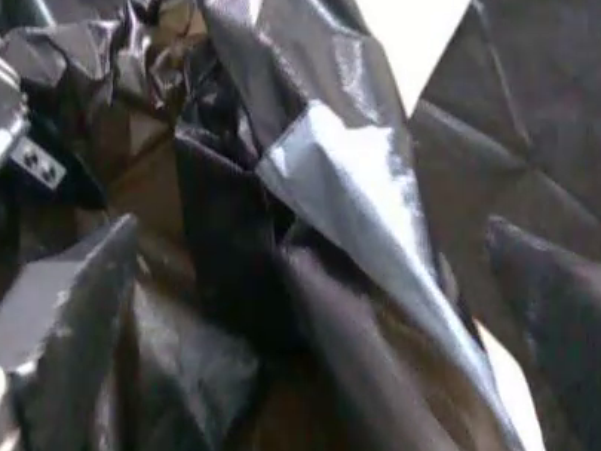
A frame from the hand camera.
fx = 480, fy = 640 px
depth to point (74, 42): 8.1 inches
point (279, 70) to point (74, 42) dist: 4.7 inches
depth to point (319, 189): 5.2 inches
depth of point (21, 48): 7.8 inches
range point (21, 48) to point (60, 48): 0.6 inches
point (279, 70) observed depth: 5.4 inches
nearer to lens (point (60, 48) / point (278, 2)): point (278, 2)
